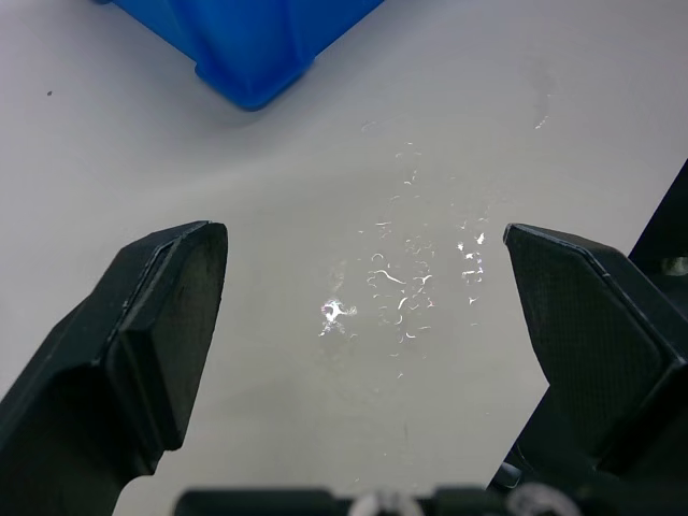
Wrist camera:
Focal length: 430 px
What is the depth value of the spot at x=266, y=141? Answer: around 20.1 cm
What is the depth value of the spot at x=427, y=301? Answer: around 15.4 cm
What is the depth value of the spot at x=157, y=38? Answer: around 24.5 cm
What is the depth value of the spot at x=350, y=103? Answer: around 20.6 cm
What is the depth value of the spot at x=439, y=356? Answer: around 14.4 cm
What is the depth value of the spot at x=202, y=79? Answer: around 22.5 cm
